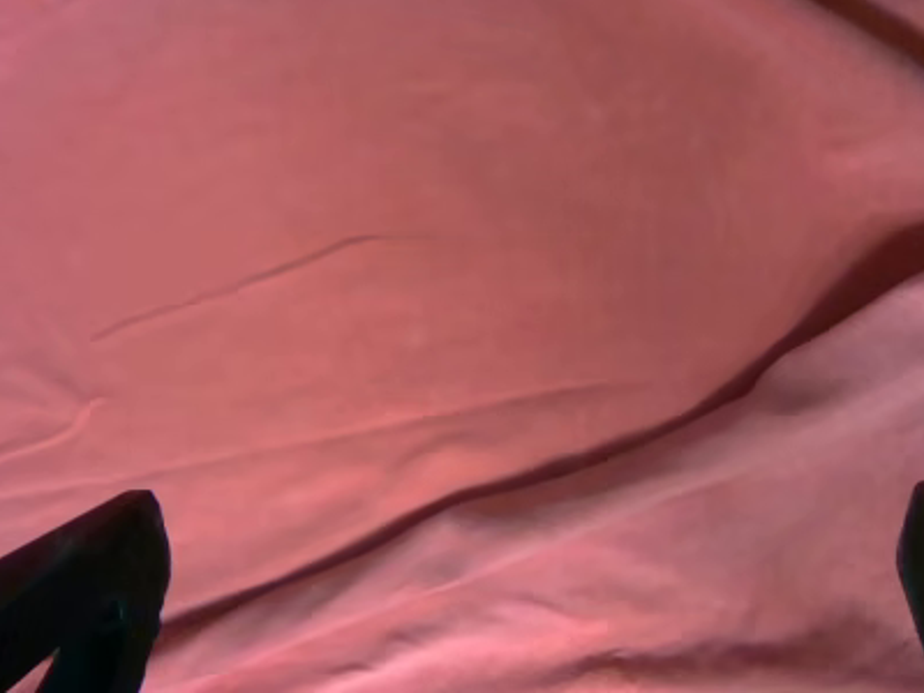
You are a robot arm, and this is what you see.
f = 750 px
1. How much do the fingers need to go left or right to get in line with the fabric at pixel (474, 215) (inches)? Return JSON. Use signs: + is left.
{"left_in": 0.7}
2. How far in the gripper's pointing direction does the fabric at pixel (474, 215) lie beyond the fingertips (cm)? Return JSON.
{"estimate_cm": 14.9}
